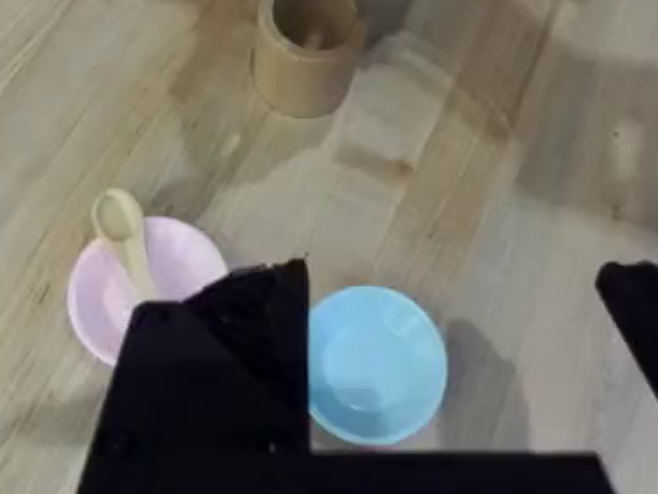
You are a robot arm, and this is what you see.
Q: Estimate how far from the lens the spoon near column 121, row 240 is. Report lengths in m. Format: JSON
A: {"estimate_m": 0.317}
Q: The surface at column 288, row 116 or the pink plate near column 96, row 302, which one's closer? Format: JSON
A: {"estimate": "pink plate near column 96, row 302"}
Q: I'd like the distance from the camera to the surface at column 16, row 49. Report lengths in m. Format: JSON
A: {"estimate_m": 0.358}
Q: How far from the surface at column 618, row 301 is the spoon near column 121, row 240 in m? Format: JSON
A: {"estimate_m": 0.234}
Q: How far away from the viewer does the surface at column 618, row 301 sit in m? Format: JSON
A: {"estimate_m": 0.167}
